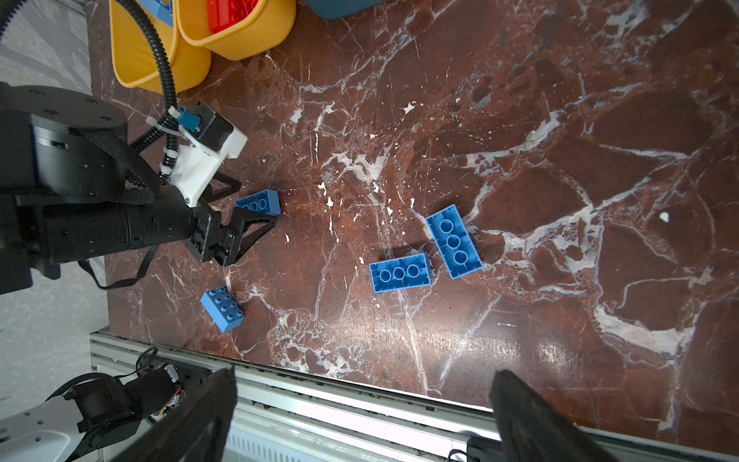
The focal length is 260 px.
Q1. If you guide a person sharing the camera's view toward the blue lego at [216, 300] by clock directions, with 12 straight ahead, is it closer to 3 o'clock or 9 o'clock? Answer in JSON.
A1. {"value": "9 o'clock"}

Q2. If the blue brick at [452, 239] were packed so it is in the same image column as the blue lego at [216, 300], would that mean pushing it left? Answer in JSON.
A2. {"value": "yes"}

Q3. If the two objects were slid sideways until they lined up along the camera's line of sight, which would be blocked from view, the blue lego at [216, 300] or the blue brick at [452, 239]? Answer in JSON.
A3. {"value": "the blue lego"}

